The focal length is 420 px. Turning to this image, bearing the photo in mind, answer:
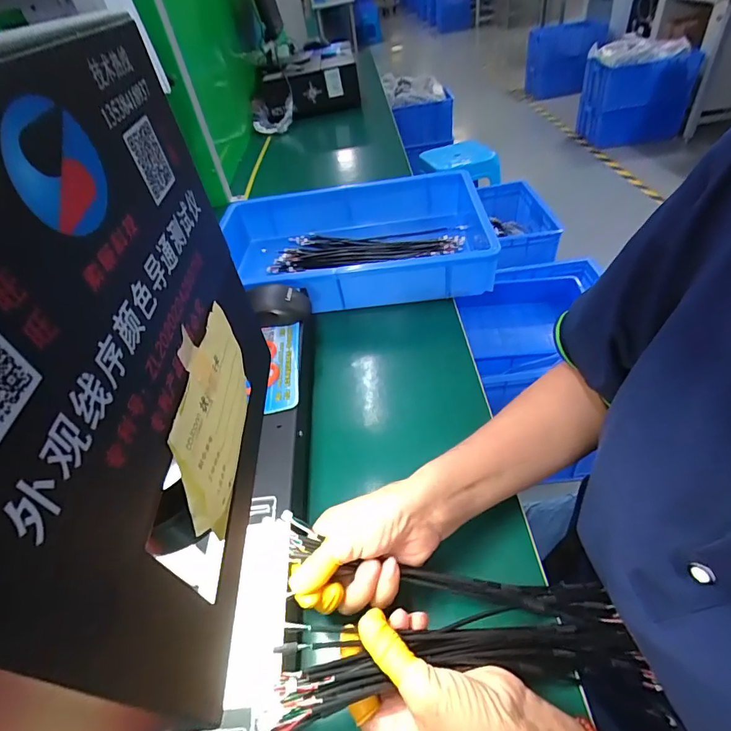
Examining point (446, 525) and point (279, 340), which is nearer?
point (446, 525)

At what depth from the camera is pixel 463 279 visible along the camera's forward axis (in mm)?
559

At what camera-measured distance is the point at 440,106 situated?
7.721 ft

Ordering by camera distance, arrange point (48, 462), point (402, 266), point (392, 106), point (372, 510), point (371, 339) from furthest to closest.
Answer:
point (392, 106) → point (371, 339) → point (402, 266) → point (372, 510) → point (48, 462)

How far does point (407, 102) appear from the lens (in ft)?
7.63

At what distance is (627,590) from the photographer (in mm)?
257

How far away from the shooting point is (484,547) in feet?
1.17

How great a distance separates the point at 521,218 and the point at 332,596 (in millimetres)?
1538

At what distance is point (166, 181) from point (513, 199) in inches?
62.63

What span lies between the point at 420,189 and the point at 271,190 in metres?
0.84

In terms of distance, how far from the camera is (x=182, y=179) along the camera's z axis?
153 mm

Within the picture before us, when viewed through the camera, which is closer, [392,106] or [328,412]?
[328,412]

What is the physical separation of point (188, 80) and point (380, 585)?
137.5 centimetres

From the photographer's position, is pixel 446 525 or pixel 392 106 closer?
pixel 446 525

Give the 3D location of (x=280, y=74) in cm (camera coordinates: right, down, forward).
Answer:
(-28.6, -97.7, 141.0)

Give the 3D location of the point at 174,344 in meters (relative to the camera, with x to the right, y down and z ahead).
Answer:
(-0.061, -0.007, 0.134)

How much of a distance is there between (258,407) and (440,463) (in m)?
0.17

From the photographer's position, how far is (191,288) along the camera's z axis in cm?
15.0

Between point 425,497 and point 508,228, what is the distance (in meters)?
1.44

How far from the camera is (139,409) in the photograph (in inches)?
4.35

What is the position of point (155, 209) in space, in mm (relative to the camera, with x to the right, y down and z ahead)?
(-67, -49, 133)

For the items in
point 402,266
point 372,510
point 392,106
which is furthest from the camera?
point 392,106

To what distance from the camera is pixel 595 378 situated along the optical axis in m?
0.34
